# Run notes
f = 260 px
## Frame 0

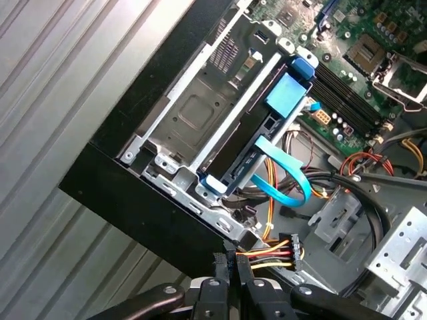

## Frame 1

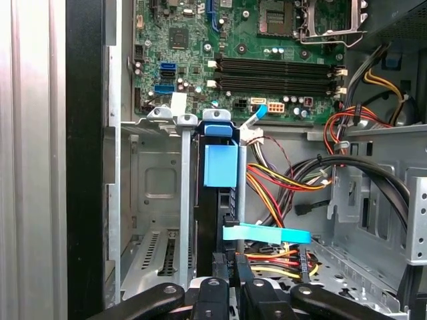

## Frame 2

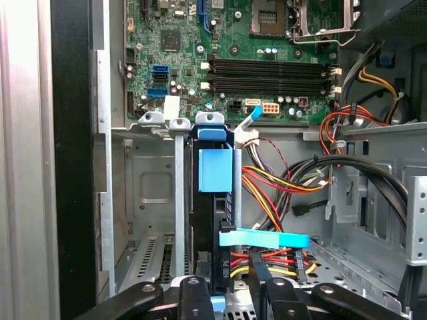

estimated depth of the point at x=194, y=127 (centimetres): 16.0
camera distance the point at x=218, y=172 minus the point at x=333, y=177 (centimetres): -11.3
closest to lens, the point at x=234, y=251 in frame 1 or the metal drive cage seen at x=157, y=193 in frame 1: point at x=234, y=251 in frame 1
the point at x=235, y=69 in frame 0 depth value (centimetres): 28.5
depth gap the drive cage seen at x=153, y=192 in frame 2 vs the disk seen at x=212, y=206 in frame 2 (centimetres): 14.3
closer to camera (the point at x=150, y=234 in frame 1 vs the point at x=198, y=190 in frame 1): point at x=198, y=190 in frame 1
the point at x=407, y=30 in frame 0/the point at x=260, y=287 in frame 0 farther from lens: point at x=407, y=30 in frame 0
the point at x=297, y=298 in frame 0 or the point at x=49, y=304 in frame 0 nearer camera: point at x=297, y=298 in frame 0
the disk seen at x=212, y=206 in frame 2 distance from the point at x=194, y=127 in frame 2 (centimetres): 5.1
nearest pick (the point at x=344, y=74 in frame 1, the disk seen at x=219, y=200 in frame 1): disk seen at x=219, y=200 in frame 1
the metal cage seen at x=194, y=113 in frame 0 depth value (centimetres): 33.7
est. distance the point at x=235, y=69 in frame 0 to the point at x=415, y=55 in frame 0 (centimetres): 25.2
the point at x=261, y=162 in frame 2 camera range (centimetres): 29.1
